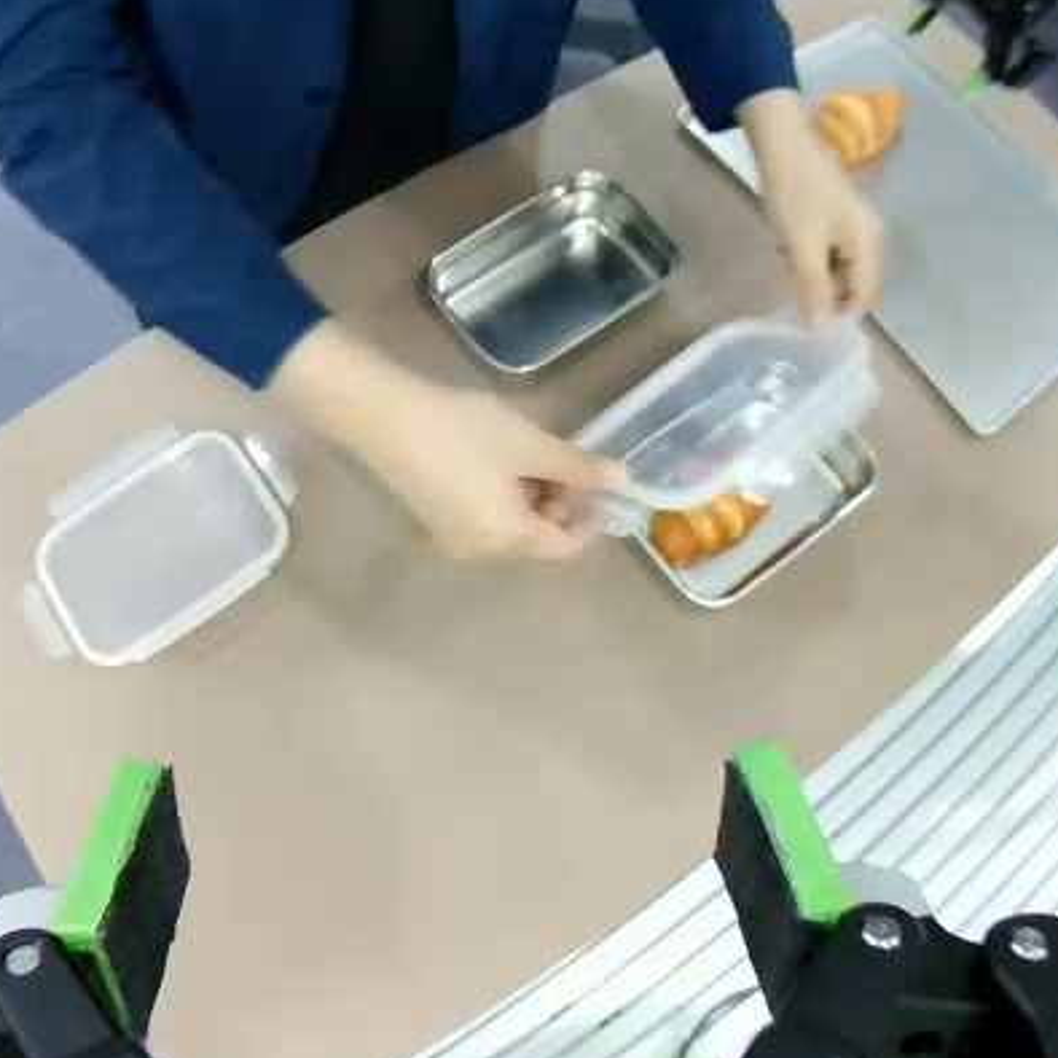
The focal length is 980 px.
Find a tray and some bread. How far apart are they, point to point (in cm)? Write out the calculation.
Tray: pixel (557, 267), depth ≈ 80.2 cm
Bread: pixel (857, 119), depth ≈ 79.6 cm
Offset in the image plane ≈ 32.4 cm
Depth offset = 80.2 - 79.6 = 0.6 cm
Straight-line distance = sqrt(offset in the image plane^2 + depth offset^2) = sqrt(32.4^2 + 0.6^2) = 32.4 cm
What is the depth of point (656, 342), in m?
0.775
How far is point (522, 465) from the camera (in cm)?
55.7
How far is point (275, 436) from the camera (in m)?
0.757
